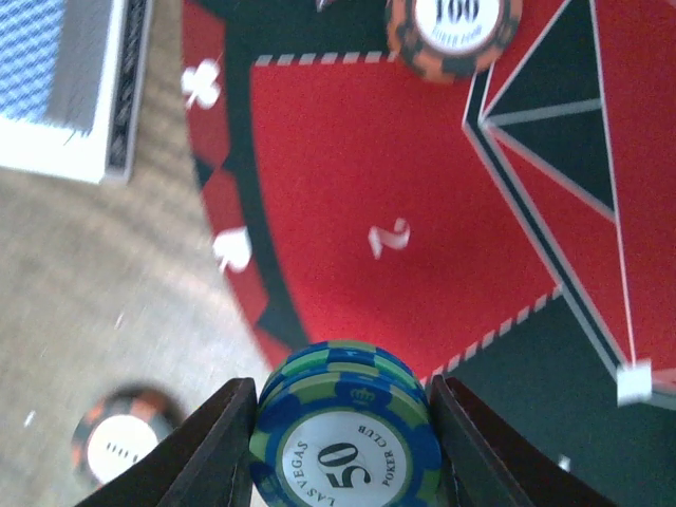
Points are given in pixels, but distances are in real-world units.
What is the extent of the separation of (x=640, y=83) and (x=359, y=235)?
0.109m

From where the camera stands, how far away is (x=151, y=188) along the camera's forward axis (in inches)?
6.00

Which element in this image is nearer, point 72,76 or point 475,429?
point 475,429

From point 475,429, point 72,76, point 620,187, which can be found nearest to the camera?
point 475,429

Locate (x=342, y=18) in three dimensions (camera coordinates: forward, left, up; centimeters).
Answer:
(14.1, -0.2, 8.1)

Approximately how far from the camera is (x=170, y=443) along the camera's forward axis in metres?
0.061

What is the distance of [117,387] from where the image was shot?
16.1 cm

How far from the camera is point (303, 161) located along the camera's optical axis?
0.147m

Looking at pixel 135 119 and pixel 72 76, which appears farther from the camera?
pixel 135 119

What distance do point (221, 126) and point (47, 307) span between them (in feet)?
0.324

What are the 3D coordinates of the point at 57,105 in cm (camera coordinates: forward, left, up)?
(11.8, 8.1, 4.3)

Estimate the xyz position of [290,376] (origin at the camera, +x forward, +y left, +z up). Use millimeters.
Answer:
(82, 9, -24)

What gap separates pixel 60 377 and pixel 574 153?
0.692ft

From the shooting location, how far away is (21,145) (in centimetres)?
13.2

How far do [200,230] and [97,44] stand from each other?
0.067m

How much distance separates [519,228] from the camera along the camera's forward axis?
0.480 feet

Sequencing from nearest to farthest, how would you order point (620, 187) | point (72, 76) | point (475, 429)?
1. point (475, 429)
2. point (72, 76)
3. point (620, 187)

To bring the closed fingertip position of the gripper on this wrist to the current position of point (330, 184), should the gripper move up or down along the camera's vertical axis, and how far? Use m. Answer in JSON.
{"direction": "up", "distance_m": 0.059}

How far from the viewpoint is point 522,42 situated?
0.459 ft

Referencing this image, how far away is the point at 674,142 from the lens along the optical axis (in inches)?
5.56

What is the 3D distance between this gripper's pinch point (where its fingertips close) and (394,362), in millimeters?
18

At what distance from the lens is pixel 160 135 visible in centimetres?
15.0

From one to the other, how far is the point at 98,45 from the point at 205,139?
0.041m

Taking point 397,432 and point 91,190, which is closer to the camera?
point 397,432

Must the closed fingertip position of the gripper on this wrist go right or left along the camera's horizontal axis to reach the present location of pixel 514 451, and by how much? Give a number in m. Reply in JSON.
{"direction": "right", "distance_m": 0.024}

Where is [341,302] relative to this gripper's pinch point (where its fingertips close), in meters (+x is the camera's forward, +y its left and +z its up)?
(0.056, -0.001, 0.016)

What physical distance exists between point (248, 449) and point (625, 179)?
0.151 metres
